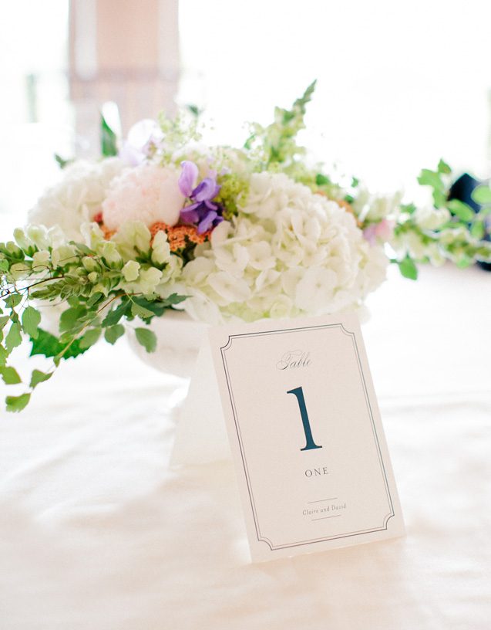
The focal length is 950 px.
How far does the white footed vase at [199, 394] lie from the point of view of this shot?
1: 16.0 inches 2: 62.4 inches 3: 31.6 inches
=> 3
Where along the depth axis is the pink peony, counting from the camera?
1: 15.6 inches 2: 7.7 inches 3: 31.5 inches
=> 3
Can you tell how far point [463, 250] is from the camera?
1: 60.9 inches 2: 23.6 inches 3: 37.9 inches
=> 3
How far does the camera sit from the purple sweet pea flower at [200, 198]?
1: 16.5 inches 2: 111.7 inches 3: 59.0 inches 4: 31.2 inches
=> 4
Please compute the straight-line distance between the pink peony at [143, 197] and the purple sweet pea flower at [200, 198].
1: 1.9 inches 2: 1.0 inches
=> 1
